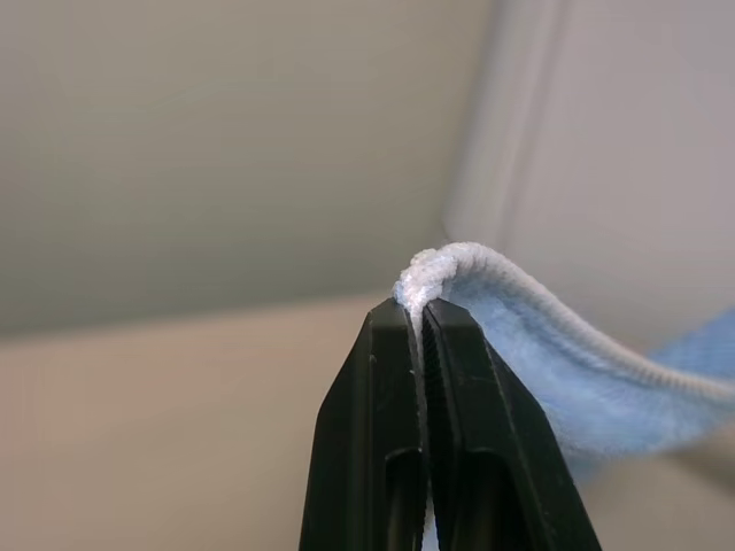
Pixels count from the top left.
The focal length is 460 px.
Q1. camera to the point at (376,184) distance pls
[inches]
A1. It's about 33 in away.

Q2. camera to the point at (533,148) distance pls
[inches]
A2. It's about 32 in away.

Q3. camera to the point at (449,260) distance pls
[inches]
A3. It's about 4 in away.

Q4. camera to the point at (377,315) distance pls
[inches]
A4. It's about 3 in away.

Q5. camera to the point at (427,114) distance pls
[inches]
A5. It's about 33 in away.

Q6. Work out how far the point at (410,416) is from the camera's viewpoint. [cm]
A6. 6 cm.

